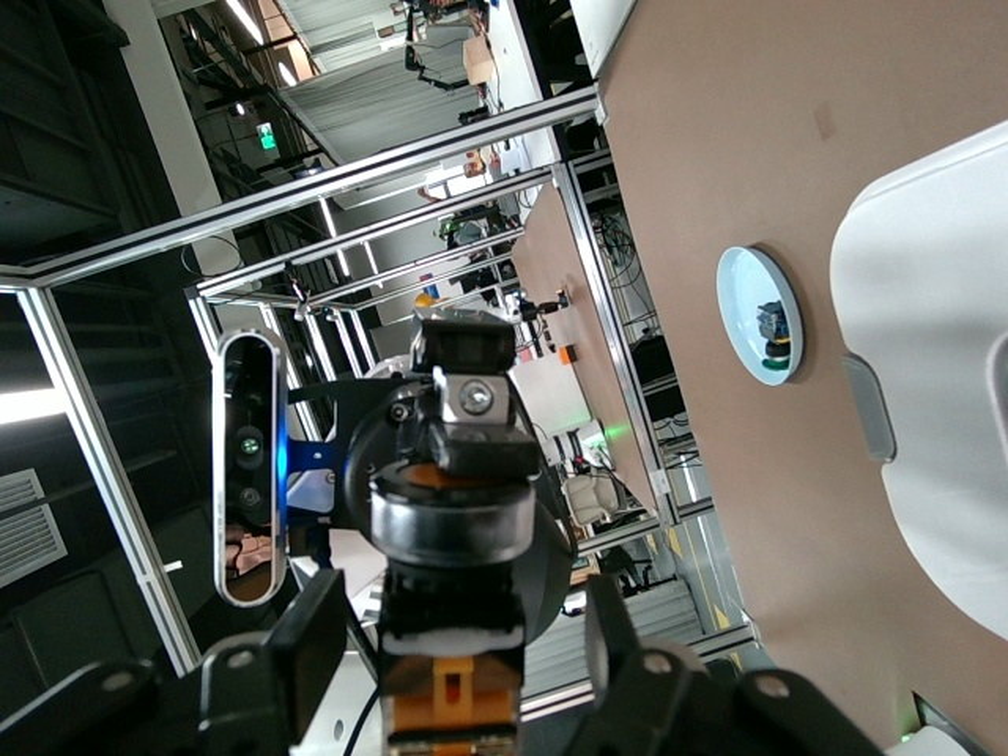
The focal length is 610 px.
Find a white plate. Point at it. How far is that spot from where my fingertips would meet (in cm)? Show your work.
Where the fingertips would meet: at (467, 602), depth ≈ 16.4 cm
White plate: at (750, 279), depth ≈ 76.0 cm
Forward = object depth − fingertip depth = 76.0 − 16.4 = 59.6 cm
Right of the fingertips ≈ 31.4 cm
Down from the fingertips ≈ -18.6 cm
Straight-line distance = √(forward² + right² + down²) = √(59.6² + 31.4² + (-18.6)²) = 69.9 cm
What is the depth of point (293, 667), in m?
0.118
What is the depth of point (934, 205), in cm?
25.2
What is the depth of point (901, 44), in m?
0.436
